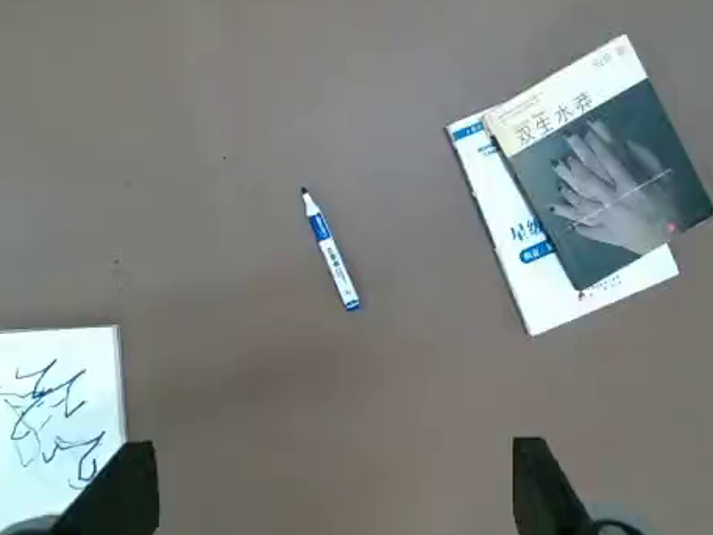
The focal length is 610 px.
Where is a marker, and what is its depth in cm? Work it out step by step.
Location: (320, 228)
Endpoints: (302, 187), (354, 309)
Apparent span = √((354 - 302)² + (309 - 187)²) = 133 px
True span ≈ 13.7 cm
Depth = focal length · true span / apparent span = 610 · 13.7 / 133 = 62.8 cm
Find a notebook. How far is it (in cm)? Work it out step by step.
Location: (606, 173)
Endpoints: (552, 75), (649, 251)
Apparent span = √((649 - 552)² + (251 - 75)²) = 201 px
True span ≈ 20.9 cm
Depth = focal length · true span / apparent span = 610 · 20.9 / 201 = 63.4 cm
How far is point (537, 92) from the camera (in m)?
0.61
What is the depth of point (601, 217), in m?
0.62
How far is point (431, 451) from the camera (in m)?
0.65
